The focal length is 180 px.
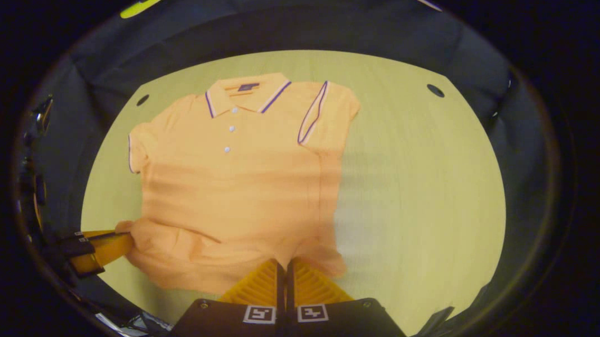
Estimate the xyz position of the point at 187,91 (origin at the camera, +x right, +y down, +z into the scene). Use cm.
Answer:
(-29.5, -24.7, 37.7)

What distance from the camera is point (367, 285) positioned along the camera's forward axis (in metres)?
0.175

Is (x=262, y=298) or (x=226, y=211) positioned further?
(x=226, y=211)

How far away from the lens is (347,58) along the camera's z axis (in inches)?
16.43

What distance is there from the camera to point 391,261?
0.612 feet

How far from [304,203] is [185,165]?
213mm

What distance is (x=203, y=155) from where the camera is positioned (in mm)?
271

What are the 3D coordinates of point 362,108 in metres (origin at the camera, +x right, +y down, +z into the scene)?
(0.120, -0.130, 0.312)

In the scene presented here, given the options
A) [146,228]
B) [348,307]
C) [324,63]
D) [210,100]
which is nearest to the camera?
[348,307]

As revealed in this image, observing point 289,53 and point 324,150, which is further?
point 289,53

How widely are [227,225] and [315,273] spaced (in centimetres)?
15.6

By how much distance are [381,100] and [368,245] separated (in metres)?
0.309

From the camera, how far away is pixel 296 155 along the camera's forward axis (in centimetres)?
26.1

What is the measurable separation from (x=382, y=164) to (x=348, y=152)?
0.183ft

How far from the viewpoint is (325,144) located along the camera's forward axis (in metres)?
0.262

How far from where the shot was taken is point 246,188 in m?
0.242

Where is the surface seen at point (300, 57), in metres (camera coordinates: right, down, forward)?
(0.011, -0.362, 0.421)

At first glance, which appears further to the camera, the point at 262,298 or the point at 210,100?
the point at 210,100

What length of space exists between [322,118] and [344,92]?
0.091 metres

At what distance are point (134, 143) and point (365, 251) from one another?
52.4 cm

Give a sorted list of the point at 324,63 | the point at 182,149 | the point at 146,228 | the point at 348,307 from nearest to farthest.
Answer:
the point at 348,307 → the point at 146,228 → the point at 182,149 → the point at 324,63

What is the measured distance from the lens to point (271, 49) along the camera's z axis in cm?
46.4

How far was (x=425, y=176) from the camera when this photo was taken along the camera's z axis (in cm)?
24.0
